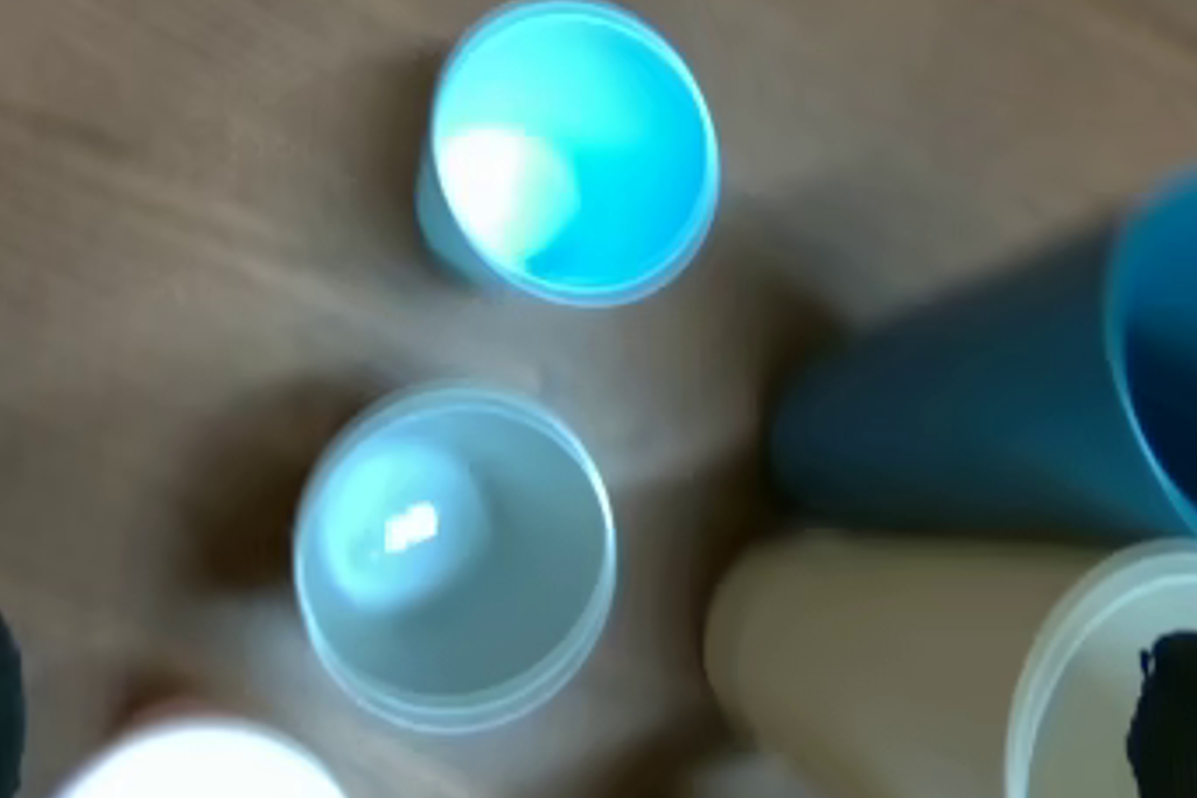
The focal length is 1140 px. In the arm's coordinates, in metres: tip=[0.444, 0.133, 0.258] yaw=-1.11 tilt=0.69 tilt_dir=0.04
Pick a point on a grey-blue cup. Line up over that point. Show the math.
Grey-blue cup: at (1160, 386)
Going straight down, the gripper lands at: (300, 511)
Offset right in the image ≈ 0.223 m
Offset up in the image ≈ 0.038 m
Image right, in the arm's axes = (cos(yaw), sin(yaw)) = (cos(-1.11), sin(-1.11)) = (0.445, -0.896)
Image up, in the arm's axes = (-sin(yaw), cos(yaw)) = (0.896, 0.445)
Move = offset right × image right + offset up × image up = 0.223 × (0.445, -0.896) + 0.038 × (0.896, 0.445) = (0.133, -0.183) m
Target = tip + move = (0.444, 0.133) + (0.133, -0.183) = (0.577, -0.050) m
Distance to move = √(0.133² + (-0.183)²) = 0.226 m
Lined up already (within 0.02 m)? 0.226 ≥ 0.02, so no
